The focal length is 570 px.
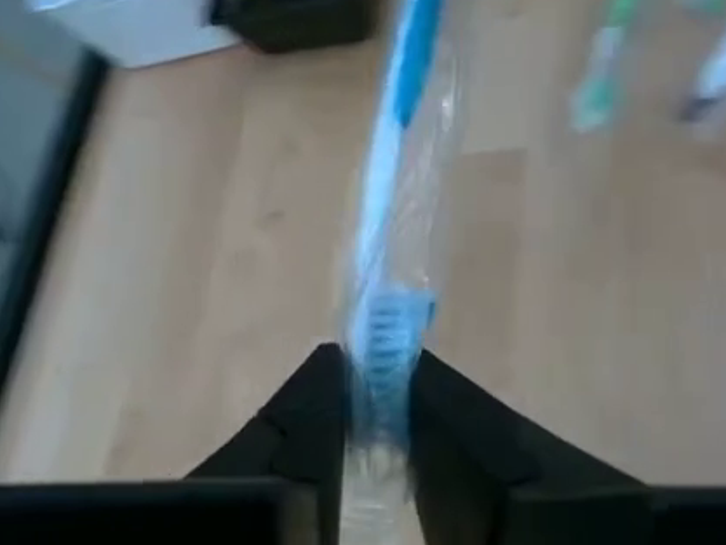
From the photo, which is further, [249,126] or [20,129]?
[20,129]

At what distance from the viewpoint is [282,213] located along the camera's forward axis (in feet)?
1.137

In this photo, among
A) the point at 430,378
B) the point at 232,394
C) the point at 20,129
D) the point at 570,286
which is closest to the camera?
the point at 430,378

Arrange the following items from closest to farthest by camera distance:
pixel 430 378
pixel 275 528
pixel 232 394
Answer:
1. pixel 275 528
2. pixel 430 378
3. pixel 232 394

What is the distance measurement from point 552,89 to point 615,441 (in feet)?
0.588

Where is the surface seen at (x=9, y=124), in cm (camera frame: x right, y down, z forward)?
(-134.6, -56.4, 201.7)

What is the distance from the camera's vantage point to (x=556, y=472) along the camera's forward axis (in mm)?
63

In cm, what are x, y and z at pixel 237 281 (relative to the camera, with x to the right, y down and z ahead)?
(-7.8, 0.5, 34.2)

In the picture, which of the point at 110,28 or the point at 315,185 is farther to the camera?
the point at 110,28

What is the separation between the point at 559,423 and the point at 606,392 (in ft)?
0.078

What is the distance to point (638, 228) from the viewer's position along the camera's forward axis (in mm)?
267

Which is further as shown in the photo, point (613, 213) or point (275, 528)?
point (613, 213)

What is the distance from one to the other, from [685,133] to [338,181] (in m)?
0.177

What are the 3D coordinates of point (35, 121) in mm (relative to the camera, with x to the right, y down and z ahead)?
(-1204, -557, 1957)

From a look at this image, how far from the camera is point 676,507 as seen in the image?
0.122ft

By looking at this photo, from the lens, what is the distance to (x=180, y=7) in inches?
14.55

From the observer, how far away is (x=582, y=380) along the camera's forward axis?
255mm

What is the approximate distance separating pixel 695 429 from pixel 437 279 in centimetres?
12.6

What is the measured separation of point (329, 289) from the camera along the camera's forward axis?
12.46 inches

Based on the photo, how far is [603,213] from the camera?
276 millimetres

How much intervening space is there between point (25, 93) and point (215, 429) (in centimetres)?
225.7

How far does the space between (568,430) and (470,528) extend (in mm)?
198

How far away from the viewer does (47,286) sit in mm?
406
